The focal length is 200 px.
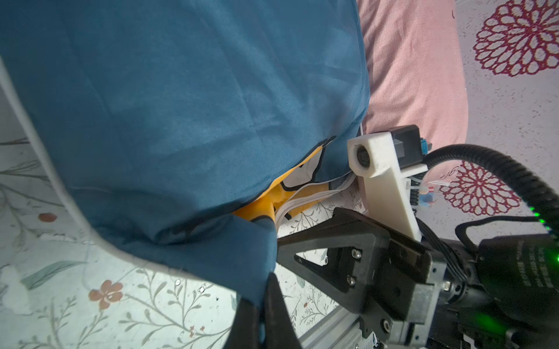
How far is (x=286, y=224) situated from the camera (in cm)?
26.9

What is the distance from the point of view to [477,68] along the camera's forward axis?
0.566 metres

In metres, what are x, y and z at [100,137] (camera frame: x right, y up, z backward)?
(-0.084, 0.017, -0.097)

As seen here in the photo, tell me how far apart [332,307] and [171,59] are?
35.4 cm

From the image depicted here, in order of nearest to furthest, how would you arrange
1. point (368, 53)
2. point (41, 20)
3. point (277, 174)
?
1. point (41, 20)
2. point (277, 174)
3. point (368, 53)

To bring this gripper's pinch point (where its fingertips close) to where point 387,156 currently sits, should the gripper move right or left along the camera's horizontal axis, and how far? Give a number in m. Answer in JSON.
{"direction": "right", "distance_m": 0.087}

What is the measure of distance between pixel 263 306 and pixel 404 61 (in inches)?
14.25

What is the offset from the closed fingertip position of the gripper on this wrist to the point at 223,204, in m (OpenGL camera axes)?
(-0.030, 0.032, -0.030)

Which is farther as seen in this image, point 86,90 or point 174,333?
point 174,333

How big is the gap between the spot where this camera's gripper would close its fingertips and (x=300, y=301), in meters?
0.202

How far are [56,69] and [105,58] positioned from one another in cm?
2.1

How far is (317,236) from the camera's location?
0.502 ft

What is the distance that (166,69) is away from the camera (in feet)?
0.338

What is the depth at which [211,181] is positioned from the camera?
0.386ft

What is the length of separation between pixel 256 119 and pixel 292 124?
0.036m

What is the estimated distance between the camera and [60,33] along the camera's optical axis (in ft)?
0.287

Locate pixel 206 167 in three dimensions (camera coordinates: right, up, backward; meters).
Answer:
(-0.038, 0.003, -0.115)

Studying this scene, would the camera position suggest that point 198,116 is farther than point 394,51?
No

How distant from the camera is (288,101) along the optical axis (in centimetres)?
15.7

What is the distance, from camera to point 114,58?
9.3 cm

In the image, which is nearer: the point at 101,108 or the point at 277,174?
the point at 101,108

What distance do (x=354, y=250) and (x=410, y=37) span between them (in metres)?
0.313

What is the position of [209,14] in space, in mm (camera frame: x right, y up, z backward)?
(-36, 88, -116)

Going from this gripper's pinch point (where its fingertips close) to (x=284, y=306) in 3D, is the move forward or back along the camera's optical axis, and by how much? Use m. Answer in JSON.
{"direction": "back", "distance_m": 0.020}

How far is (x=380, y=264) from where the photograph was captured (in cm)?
14.6

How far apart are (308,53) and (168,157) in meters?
0.150

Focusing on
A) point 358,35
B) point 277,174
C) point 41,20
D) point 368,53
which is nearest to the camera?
point 41,20
